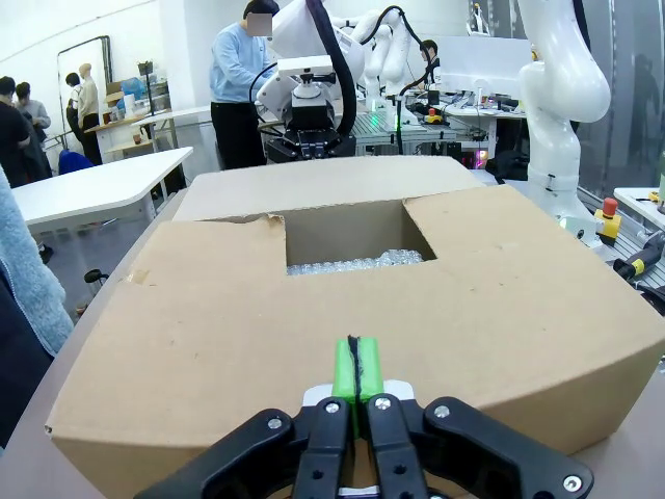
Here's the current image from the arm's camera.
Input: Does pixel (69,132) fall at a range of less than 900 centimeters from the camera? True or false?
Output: true
